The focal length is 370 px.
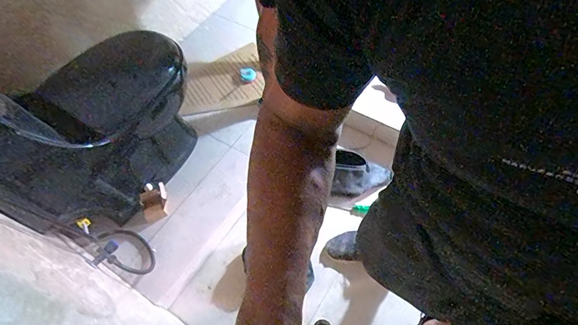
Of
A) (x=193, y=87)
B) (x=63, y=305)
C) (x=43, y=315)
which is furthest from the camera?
(x=193, y=87)

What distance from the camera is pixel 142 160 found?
1.26 m

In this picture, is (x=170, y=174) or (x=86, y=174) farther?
(x=170, y=174)

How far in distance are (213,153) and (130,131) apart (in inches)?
15.35

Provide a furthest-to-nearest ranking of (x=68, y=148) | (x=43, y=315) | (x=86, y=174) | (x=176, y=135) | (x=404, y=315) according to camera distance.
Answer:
(x=176, y=135)
(x=404, y=315)
(x=86, y=174)
(x=68, y=148)
(x=43, y=315)

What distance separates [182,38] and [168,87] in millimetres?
740

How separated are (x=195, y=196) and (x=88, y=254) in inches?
15.07

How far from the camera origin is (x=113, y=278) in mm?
1142

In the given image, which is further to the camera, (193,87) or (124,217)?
(193,87)

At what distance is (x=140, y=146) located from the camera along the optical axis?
3.974 ft

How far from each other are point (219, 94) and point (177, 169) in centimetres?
43.4

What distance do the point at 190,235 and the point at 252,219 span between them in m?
1.00

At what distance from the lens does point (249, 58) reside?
5.773 ft

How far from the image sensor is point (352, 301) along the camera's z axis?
125.6 centimetres

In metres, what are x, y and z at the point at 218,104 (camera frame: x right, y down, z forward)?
(-0.323, -0.266, 1.707)

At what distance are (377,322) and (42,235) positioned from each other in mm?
1031

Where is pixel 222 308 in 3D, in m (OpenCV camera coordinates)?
(-0.232, 0.505, 1.309)

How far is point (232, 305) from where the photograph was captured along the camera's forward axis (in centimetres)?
131.4

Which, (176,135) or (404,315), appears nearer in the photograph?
(404,315)

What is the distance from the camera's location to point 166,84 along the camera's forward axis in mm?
1189

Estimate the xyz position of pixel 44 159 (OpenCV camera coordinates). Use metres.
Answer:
(-0.605, -0.008, 0.941)

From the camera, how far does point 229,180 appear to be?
143.2 centimetres

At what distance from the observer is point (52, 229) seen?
104.1 cm
